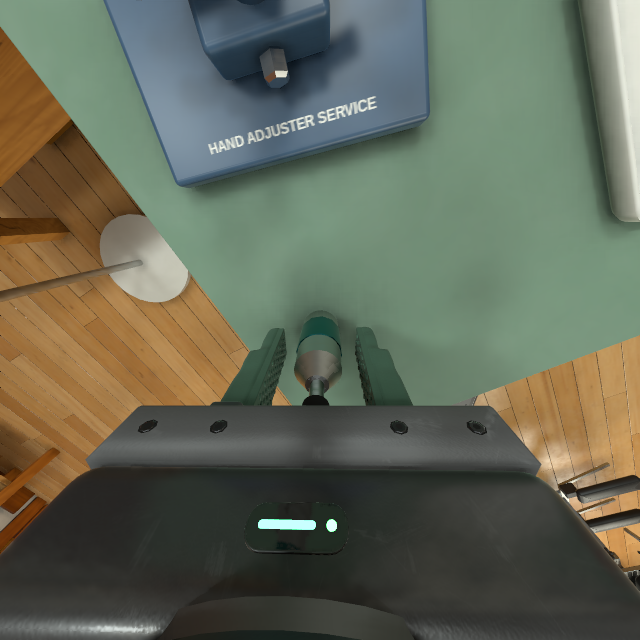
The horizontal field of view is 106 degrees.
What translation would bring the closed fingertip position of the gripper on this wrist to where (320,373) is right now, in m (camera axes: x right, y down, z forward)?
(0.000, 0.012, -0.046)

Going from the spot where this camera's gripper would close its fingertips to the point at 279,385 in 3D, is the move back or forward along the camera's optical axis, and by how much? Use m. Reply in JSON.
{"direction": "forward", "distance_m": 0.043}

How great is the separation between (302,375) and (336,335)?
0.129ft

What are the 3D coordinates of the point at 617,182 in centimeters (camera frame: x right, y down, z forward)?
(16.5, -7.6, 13.4)

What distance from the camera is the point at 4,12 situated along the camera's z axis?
12.1 centimetres

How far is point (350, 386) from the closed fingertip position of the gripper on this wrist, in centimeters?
6.5

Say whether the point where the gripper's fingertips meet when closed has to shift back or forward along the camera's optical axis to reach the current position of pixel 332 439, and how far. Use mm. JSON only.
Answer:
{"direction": "back", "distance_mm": 100}

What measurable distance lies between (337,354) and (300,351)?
0.80 inches

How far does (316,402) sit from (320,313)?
0.272 ft

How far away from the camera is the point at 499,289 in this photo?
0.17m

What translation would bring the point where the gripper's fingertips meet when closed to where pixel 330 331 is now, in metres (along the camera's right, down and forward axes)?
(0.006, -0.007, -0.015)

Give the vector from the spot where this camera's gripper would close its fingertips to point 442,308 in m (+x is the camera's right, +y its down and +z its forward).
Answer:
(0.088, -0.022, 0.012)

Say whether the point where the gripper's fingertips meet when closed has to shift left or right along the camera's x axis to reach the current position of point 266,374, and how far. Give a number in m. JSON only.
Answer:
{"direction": "left", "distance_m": 0.026}

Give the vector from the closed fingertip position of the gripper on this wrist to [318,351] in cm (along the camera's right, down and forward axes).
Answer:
(-0.1, 0.2, -3.9)

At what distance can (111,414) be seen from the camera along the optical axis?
51.44 inches

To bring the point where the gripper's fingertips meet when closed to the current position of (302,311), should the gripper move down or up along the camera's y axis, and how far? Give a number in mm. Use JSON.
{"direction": "up", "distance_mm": 20}

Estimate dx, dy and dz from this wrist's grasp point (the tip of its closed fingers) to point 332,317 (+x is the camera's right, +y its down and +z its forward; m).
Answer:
(0.009, -0.016, 0.011)

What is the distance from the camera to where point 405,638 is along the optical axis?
0.03 m

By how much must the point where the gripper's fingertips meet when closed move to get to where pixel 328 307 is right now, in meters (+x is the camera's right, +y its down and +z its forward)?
(0.006, -0.023, 0.014)

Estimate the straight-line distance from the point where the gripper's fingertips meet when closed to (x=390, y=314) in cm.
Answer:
5.7
